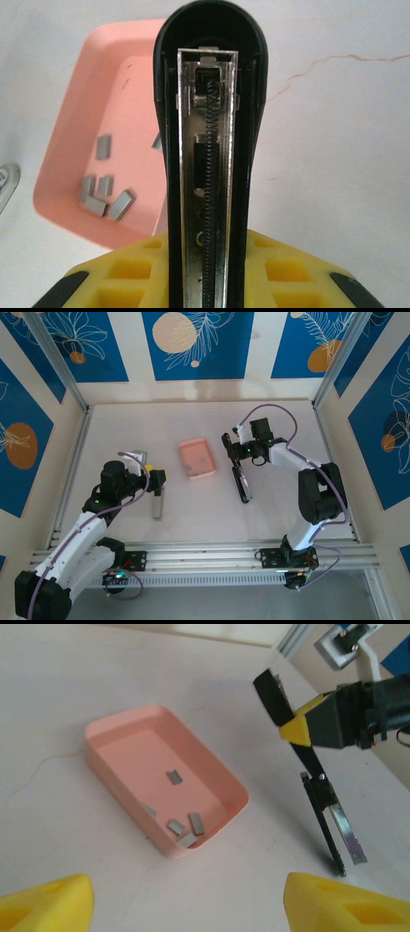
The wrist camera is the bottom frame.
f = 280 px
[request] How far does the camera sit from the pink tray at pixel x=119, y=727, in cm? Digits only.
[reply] 35
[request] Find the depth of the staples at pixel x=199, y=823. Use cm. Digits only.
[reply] 33
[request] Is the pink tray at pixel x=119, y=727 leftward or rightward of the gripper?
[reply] left
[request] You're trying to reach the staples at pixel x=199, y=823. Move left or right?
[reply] right
